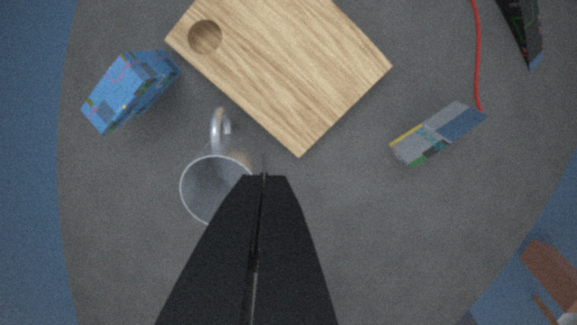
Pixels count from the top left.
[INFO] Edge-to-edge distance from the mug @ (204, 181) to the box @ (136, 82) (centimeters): 6.3
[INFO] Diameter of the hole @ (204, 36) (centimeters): 3.9
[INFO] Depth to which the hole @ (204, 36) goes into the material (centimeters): 2.5
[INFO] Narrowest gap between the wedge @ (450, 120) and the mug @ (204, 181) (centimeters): 15.8
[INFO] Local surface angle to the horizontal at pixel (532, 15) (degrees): 22
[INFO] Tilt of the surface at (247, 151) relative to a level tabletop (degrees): 88
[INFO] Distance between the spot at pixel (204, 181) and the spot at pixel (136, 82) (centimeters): 14.4
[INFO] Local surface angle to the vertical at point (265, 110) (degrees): 90
